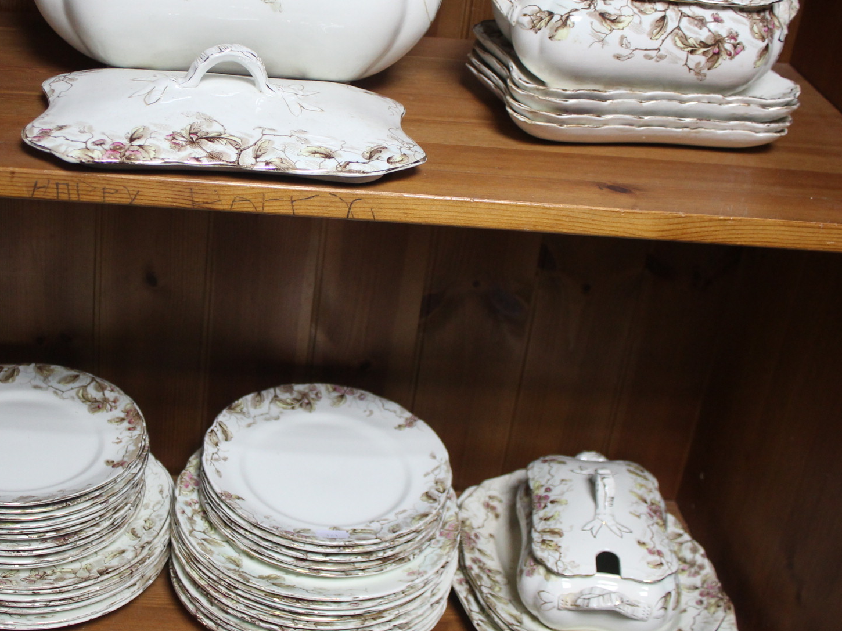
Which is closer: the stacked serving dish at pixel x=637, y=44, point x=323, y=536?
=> The stacked serving dish at pixel x=637, y=44
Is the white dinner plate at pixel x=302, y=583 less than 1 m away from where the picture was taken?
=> Nope
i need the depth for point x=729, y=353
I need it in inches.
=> Approx. 57.0 in
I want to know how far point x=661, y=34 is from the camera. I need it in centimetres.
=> Approx. 108.0 cm
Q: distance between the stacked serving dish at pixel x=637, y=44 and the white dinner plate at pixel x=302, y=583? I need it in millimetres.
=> Approx. 529 mm
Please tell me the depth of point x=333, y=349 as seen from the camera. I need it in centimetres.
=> Approx. 147.0 cm
